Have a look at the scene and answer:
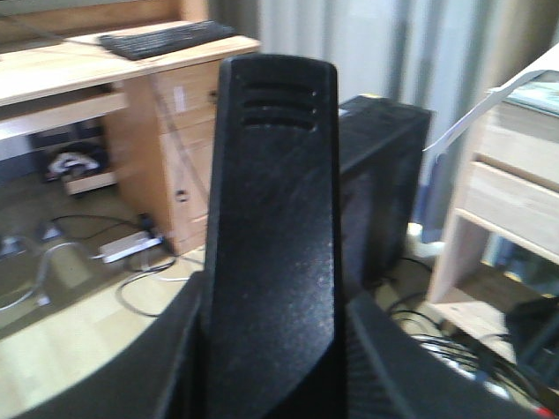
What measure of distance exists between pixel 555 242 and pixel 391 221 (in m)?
0.507

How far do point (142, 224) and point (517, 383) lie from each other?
1.387m

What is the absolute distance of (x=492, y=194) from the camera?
1064 mm

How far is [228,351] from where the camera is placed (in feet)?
0.305

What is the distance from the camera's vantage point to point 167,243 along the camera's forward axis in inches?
66.93

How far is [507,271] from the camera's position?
1.532 meters

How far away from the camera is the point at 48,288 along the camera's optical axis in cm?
151.8

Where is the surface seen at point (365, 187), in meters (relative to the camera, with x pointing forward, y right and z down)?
(1.179, 0.231, -0.060)

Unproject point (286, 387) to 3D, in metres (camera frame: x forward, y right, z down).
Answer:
(0.088, 0.001, 0.035)

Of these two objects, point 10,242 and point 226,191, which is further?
point 10,242

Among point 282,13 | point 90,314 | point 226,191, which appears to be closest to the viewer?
point 226,191

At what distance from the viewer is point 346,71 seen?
1.703 metres

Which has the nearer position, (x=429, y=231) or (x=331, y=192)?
(x=331, y=192)

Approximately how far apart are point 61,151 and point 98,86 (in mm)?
937

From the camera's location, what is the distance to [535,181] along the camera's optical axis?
97.8 cm

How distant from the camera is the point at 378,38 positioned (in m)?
1.536

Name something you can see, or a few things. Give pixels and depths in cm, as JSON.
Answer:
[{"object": "black stapler", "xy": [275, 227], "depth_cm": 10.5}]

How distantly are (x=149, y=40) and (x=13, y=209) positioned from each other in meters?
1.070
